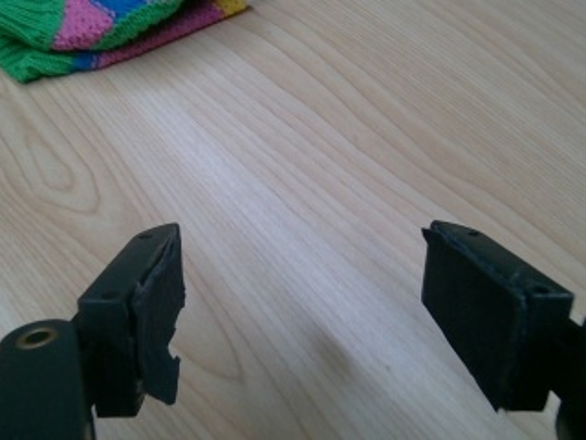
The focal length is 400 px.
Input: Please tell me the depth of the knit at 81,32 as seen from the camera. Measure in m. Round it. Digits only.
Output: 0.16
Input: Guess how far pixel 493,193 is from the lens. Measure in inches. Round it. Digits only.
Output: 7
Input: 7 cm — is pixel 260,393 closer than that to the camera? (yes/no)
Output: no
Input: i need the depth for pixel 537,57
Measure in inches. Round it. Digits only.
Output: 9
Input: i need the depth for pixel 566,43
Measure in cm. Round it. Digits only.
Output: 24
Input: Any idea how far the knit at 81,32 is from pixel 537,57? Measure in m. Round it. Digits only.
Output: 0.24
